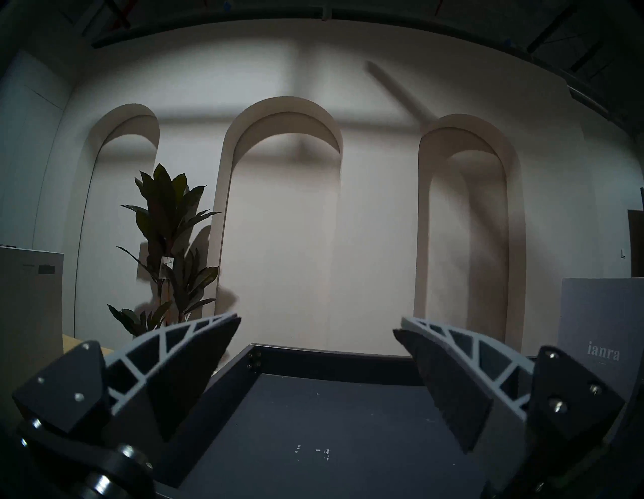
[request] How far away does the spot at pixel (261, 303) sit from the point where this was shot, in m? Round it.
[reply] 1.7m.
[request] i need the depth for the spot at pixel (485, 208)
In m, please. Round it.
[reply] 1.7m.
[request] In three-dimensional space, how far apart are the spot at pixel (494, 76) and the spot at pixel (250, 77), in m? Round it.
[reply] 1.9m.
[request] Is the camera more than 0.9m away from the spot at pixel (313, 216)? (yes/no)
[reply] Yes.
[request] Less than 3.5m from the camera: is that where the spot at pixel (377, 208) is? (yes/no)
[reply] Yes.
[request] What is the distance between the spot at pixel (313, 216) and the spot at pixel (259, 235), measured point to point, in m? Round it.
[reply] 0.4m.
